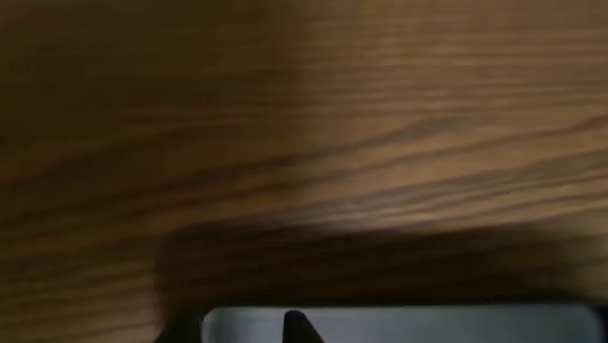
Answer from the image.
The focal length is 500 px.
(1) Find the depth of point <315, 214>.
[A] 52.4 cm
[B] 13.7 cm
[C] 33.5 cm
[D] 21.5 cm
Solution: D
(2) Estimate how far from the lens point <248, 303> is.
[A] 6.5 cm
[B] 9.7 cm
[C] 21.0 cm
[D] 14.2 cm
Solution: C
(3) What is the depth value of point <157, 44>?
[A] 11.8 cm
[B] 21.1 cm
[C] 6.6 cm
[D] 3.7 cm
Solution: B
